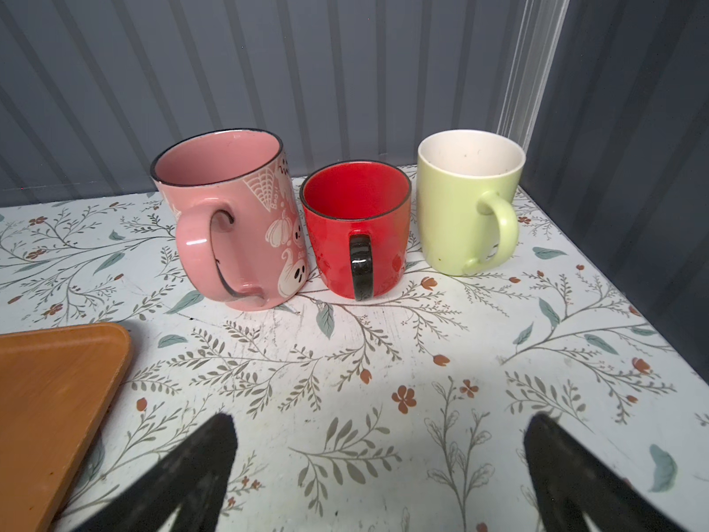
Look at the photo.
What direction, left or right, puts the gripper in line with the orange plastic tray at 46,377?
left
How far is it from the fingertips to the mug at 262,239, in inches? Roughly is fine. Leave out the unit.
6
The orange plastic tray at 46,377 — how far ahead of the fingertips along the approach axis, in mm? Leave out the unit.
98
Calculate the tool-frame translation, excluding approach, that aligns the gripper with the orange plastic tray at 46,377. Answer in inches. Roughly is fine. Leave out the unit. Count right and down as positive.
(-10, 3)
